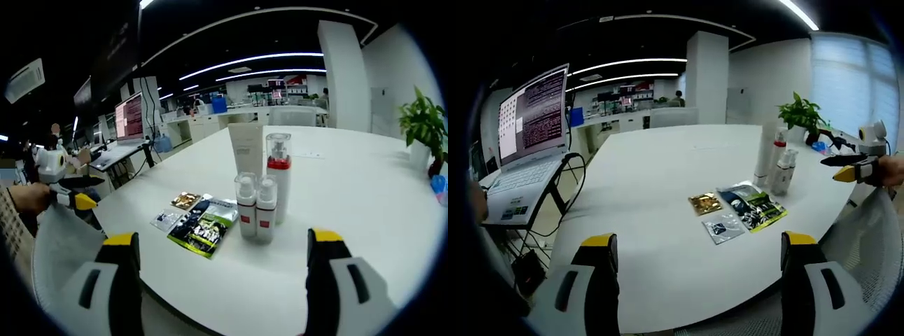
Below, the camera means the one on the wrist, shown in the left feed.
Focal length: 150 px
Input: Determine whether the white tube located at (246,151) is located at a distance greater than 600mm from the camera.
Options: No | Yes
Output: No
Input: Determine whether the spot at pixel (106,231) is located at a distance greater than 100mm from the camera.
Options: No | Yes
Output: Yes
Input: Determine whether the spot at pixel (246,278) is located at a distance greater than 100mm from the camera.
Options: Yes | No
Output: Yes
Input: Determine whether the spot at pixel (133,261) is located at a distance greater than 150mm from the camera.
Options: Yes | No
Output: No
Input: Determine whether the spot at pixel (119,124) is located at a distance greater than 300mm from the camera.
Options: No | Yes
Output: Yes
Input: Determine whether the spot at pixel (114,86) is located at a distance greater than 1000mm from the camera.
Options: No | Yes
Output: No
